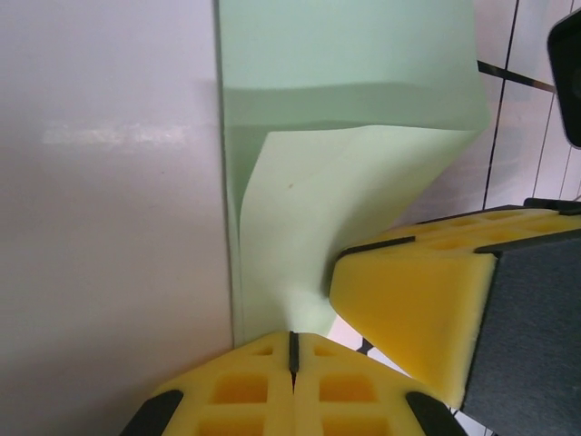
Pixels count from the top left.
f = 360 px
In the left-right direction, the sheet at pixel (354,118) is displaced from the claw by 16mm to the right.
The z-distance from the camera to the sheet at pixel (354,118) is 97mm.
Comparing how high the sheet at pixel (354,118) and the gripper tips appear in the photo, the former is higher.
